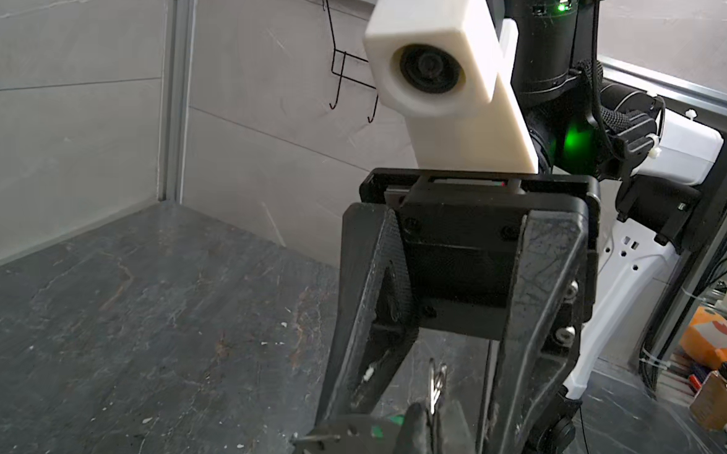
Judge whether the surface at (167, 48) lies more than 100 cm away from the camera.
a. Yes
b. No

b

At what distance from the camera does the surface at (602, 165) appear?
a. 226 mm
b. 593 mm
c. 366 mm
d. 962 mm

a

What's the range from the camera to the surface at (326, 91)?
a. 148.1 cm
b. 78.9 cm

b

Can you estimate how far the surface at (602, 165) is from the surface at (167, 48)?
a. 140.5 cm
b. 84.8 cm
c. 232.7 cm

b

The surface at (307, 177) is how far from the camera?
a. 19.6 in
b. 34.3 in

b

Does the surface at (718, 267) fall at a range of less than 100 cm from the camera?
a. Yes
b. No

a

